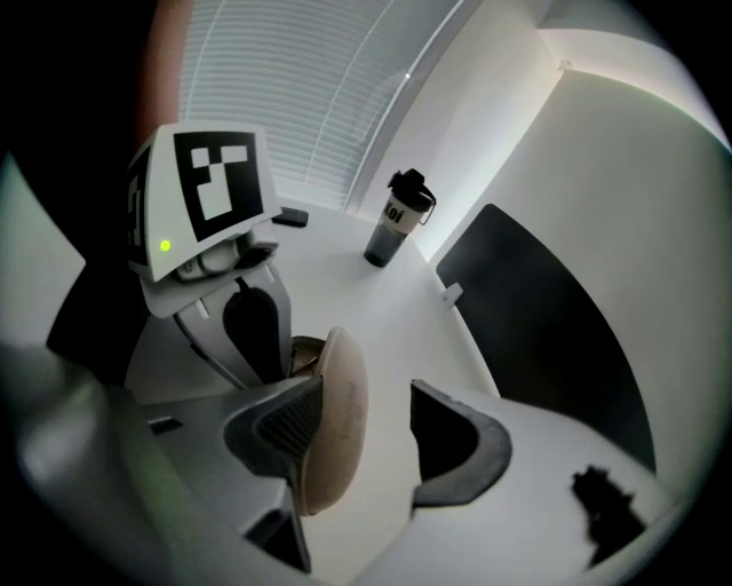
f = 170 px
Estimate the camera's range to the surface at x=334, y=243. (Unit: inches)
about 16.2 in
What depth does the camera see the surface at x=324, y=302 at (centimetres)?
about 29.0 cm
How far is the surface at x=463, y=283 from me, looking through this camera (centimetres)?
about 40.1 cm
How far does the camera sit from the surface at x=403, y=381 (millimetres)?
about 254 mm
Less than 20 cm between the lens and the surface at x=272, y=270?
yes
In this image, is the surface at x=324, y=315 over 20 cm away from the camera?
yes
